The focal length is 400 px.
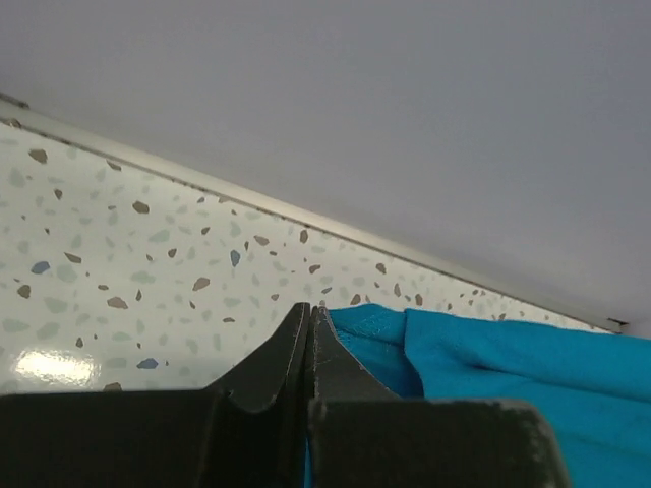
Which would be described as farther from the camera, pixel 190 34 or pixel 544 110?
pixel 544 110

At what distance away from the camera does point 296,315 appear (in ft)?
0.424

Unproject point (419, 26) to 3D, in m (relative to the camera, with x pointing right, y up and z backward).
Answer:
(0.068, 0.172, -0.306)

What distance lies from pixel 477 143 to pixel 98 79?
1.304 feet

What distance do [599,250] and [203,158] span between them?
1.903 ft

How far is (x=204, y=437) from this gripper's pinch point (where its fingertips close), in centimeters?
11.5

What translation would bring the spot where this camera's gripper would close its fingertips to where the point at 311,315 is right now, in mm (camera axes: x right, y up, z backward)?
(2, 2, 18)

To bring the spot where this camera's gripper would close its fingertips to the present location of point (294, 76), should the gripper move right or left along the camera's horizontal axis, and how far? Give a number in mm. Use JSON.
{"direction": "left", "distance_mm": 27}

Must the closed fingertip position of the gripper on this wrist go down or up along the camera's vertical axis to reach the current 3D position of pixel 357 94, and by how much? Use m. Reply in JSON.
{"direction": "up", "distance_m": 0.170}

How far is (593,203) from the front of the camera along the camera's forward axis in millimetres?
485

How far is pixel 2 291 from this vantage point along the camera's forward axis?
37.8 cm

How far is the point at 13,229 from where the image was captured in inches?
15.72

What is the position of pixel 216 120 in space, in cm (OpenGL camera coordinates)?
(-12.7, 13.9, -43.4)

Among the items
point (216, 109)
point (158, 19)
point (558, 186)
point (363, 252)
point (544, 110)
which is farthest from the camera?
point (363, 252)

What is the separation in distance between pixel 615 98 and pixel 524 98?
2.98 inches

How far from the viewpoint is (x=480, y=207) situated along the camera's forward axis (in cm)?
52.6

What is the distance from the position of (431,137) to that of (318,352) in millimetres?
367

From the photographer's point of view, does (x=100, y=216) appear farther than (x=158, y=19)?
Yes

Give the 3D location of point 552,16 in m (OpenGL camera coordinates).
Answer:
(0.161, 0.168, -0.286)

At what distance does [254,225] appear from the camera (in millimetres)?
523

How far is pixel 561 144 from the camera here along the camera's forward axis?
1.316 feet

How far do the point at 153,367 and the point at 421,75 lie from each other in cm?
39.2

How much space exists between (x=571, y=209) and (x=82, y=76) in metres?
0.582

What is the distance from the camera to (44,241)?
0.408m

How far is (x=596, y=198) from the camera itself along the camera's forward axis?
47.6 cm

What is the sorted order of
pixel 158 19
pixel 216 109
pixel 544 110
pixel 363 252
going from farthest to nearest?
pixel 363 252, pixel 216 109, pixel 544 110, pixel 158 19

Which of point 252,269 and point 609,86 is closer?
point 609,86
